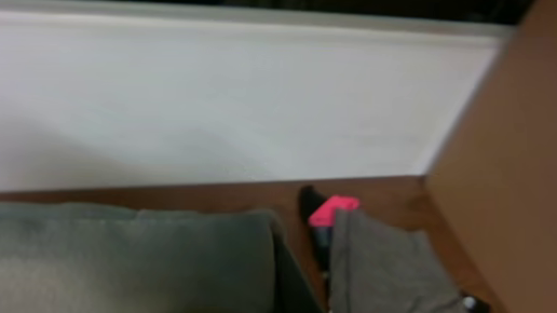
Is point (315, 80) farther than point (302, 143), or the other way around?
point (302, 143)

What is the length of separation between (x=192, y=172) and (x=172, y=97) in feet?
0.641

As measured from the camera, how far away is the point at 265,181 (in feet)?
2.691

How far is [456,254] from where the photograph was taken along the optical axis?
759mm

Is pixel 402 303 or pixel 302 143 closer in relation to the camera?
pixel 402 303

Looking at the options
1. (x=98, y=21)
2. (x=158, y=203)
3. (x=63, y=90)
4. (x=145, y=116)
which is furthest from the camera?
(x=158, y=203)

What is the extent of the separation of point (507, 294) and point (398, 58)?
48.6cm

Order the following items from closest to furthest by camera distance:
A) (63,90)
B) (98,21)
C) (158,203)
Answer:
(98,21), (63,90), (158,203)

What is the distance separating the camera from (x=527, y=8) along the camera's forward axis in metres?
0.625

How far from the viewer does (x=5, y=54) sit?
504 millimetres

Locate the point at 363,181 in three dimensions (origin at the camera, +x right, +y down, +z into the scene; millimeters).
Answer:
(207, 61, 872)

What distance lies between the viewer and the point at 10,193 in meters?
0.683

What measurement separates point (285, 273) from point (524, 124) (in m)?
0.703

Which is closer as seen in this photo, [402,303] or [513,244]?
[402,303]

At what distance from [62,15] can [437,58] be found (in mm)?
651

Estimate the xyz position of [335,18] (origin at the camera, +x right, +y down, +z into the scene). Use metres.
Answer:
(0.099, -0.241, 0.607)

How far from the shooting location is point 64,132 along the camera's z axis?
618 mm

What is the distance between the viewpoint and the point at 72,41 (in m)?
0.513

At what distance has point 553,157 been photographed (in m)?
0.579

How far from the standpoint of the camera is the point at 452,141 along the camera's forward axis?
31.50 inches

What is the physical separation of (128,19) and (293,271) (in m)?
0.545

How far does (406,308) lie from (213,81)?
19.98 inches

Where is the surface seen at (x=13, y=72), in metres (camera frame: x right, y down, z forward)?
(-0.419, -0.132, 0.525)
